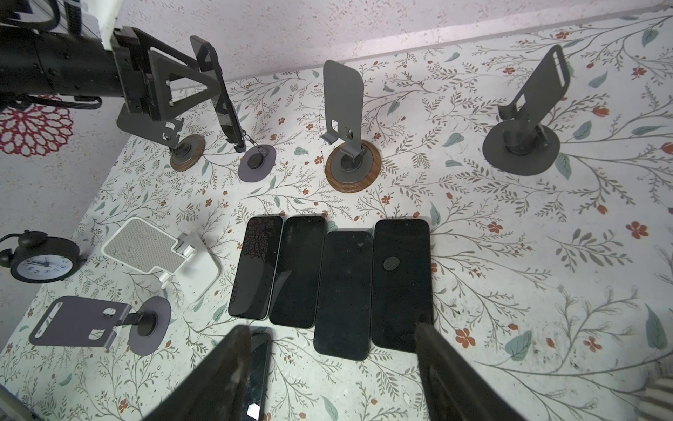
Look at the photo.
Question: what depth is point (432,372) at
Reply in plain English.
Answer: In this image, the depth of point (432,372) is roughly 80 millimeters.

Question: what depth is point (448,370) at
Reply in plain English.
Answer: In this image, the depth of point (448,370) is roughly 69 millimeters.

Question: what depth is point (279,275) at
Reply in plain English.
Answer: In this image, the depth of point (279,275) is roughly 345 millimeters.

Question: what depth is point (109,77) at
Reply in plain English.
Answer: In this image, the depth of point (109,77) is roughly 254 millimeters.

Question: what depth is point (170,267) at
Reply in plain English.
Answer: In this image, the depth of point (170,267) is roughly 367 millimeters.

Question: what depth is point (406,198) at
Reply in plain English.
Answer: In this image, the depth of point (406,198) is roughly 339 millimeters.

